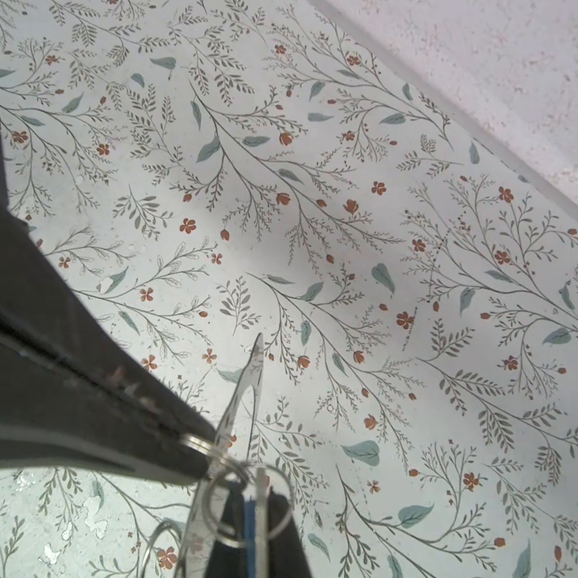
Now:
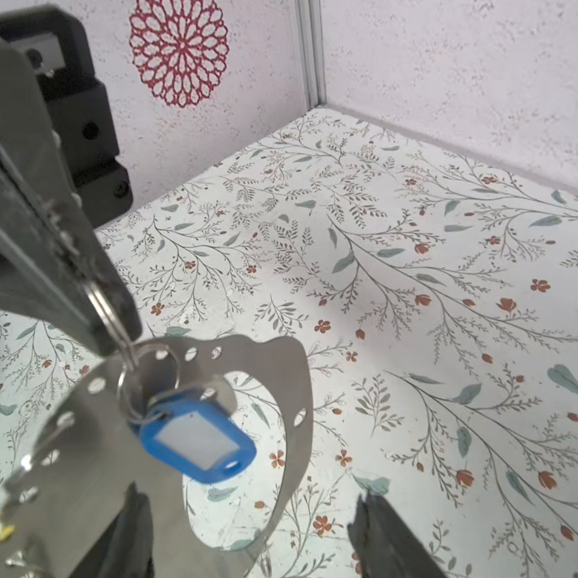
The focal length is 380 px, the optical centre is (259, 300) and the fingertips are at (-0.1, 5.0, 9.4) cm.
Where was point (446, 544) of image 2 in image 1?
[286, 413]
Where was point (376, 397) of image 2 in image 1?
[238, 298]
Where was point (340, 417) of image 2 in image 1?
[206, 320]
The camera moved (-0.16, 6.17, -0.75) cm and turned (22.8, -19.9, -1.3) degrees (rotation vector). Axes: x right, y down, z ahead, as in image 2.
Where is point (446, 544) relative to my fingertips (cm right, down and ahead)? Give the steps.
Same point in image 1: (286, 413)
Lens distortion: small
Without the rotation = (286, 413) rotated by (-22.8, 19.9, 1.3) degrees = (451, 642)
Parallax in y = 642 - 544 = 98 px
Pixels from centre = 642 - 300 = 342 px
Depth = (focal length · move down - pixels from centre · move ahead) / parallax = (380 · 6.17 - 342 · (-0.75)) / 98 = (2344.6 - (-256.5)) / 98 = 2601.1 / 98 = 26.5 cm
Right of the camera ≈ 13.1 cm
Down from the camera ≈ 16.0 cm
From the fingertips = (right, down, depth) - fingertips = (13.1, 16.0, 26.5) - (-0.1, 5.0, 9.4) = (13.2, 11.0, 17.1) cm
If I closed now, would that point be between the fingertips? no
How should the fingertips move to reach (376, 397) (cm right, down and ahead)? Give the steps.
Same point in image 1: (238, 298)
Lens distortion: small, but non-square pixels can throw off triangulation
Depth by eye ≈ 33.6 cm
Right of the camera ≈ 10.4 cm
Down from the camera ≈ 8.0 cm
From the fingertips = (right, down, depth) - fingertips = (10.4, 8.0, 33.6) - (-0.1, 5.0, 9.4) = (10.5, 3.0, 24.2) cm
If I closed now, would that point be between the fingertips? no
